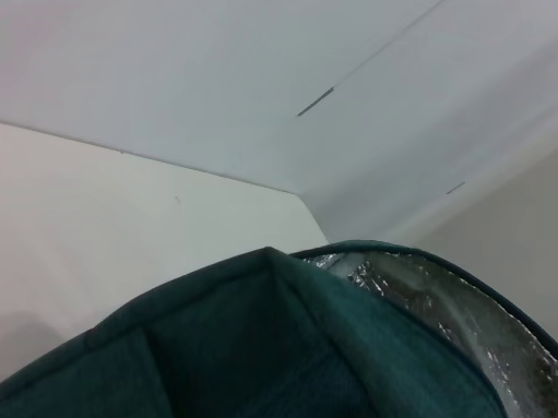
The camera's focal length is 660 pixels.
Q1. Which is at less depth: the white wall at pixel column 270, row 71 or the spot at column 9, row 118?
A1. spot at column 9, row 118

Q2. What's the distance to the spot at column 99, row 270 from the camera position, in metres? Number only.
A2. 0.43

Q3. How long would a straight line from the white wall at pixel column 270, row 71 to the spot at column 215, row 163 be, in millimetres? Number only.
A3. 136

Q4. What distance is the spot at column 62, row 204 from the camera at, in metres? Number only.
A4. 0.44

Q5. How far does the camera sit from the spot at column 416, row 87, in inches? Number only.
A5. 29

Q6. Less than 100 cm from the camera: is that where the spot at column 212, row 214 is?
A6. yes

